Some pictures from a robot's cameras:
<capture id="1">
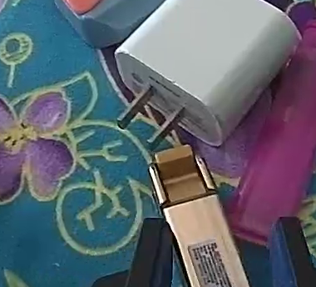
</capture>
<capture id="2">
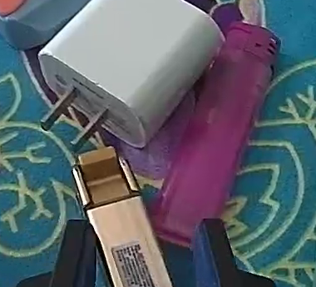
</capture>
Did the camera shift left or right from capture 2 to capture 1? left
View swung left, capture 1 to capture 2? no
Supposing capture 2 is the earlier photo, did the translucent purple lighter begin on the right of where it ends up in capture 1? no
